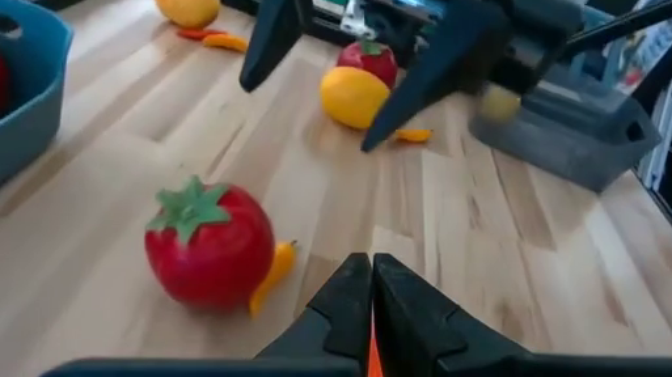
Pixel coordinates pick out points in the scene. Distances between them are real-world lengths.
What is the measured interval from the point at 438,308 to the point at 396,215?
0.286m

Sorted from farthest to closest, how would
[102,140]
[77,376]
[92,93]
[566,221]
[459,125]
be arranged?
[459,125] > [566,221] > [92,93] > [102,140] > [77,376]

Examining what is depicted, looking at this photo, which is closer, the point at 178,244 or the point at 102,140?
the point at 178,244

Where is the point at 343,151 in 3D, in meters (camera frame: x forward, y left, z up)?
(0.407, -0.008, 0.035)

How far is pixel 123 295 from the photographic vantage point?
9.12 inches

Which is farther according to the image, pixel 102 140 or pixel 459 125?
pixel 459 125

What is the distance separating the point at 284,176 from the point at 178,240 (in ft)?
0.515

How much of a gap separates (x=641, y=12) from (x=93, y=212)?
65.3 centimetres

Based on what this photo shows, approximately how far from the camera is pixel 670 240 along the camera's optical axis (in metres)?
0.464

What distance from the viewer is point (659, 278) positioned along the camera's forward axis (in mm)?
399

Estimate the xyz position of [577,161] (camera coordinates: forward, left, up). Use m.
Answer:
(0.483, -0.275, 0.031)

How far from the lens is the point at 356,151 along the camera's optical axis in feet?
1.358

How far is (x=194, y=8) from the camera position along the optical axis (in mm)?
487

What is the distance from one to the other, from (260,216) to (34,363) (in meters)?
0.125

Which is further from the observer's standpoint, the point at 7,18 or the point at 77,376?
the point at 7,18

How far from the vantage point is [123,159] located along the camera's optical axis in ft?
1.024

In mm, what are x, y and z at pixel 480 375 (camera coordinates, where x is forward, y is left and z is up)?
(46, -16, -21)

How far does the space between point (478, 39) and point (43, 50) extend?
279 millimetres

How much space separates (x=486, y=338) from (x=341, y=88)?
0.374m

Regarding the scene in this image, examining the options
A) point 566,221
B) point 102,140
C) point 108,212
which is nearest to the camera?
point 108,212

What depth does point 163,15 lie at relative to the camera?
0.498 m

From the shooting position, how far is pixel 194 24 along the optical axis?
0.497 metres

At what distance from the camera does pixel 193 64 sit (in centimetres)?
44.7
